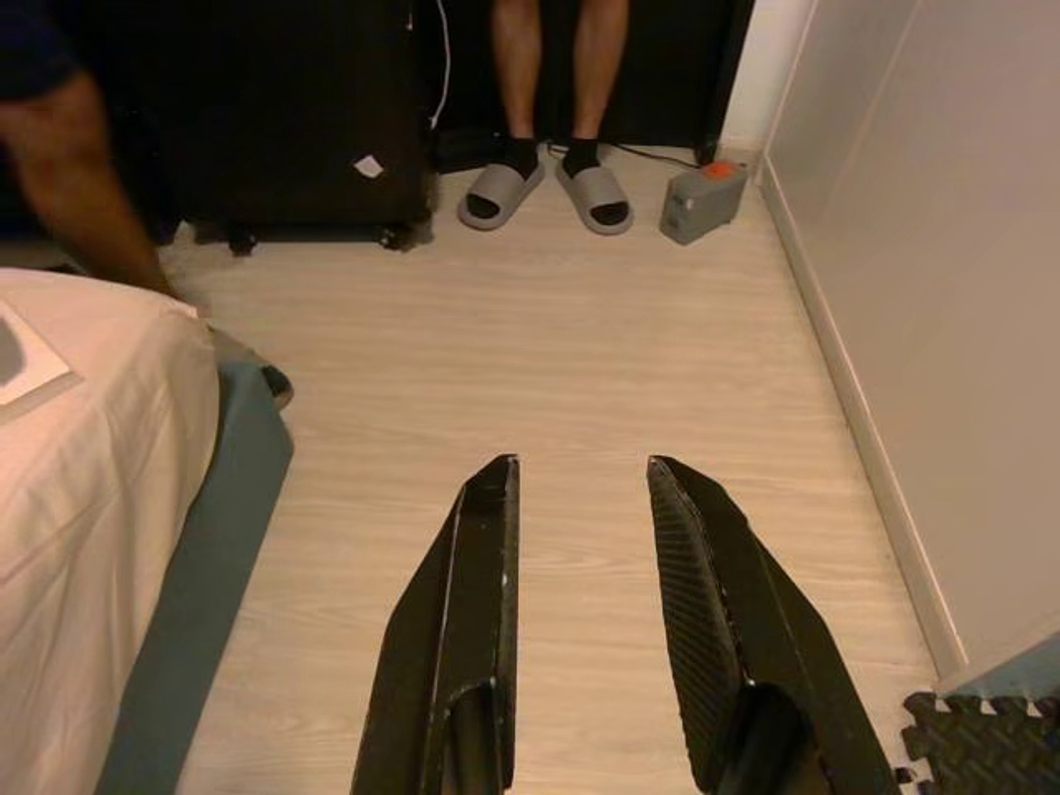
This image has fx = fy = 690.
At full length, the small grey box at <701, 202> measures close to 0.6 ft.
